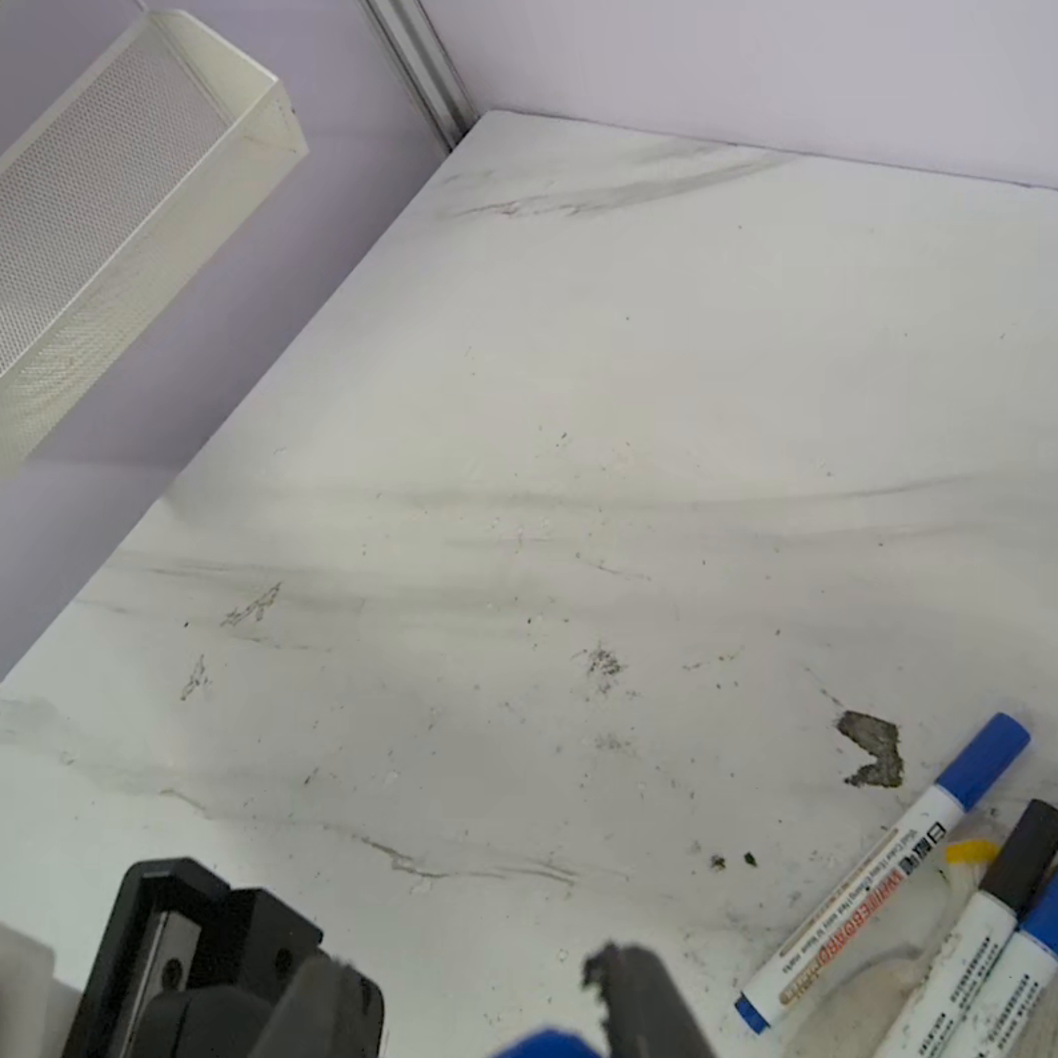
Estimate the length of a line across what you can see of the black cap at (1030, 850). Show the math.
True span ≈ 3.4 cm
Opposite edges: (999, 902), (1057, 809)
Span in pixels = sqrt((1057 - 999)^2 + (902 - 809)^2) = 110 px
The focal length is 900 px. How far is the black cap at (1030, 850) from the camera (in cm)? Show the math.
Distance from the camera = focal length * true span / span in pixels = 900 * 3.4 / 110 = 27.8 cm
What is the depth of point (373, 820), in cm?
44.4
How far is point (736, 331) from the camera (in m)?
0.493
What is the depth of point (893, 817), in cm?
33.1
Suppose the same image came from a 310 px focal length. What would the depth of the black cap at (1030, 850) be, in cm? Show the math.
Distance from the camera = focal length * true span / span in pixels = 310 * 3.4 / 110 = 9.6 cm
